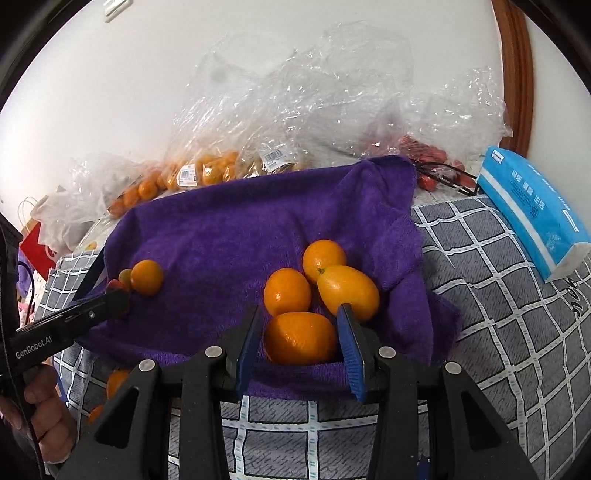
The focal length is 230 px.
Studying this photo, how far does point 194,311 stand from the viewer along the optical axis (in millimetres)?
168

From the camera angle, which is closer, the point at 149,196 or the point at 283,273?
the point at 283,273

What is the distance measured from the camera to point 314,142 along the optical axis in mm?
264

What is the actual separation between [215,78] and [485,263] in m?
0.40

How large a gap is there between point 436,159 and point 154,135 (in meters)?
0.52

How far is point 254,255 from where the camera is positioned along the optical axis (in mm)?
203

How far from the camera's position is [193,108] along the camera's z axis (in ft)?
0.93

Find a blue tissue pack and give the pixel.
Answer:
(532,211)

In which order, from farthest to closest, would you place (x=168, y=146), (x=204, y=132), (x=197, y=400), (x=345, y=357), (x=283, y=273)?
(x=168, y=146), (x=204, y=132), (x=283, y=273), (x=345, y=357), (x=197, y=400)

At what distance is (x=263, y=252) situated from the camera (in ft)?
0.67

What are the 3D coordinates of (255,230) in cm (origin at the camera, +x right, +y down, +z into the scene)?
(-4.6, -2.2, 22.9)

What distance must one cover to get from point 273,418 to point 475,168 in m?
0.39

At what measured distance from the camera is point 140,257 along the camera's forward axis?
23.4 cm

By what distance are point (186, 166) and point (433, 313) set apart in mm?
397

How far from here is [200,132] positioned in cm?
31.3

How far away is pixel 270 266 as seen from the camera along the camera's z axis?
0.622 ft

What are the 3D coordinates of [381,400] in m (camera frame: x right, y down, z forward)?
(0.028, 0.050, 0.062)
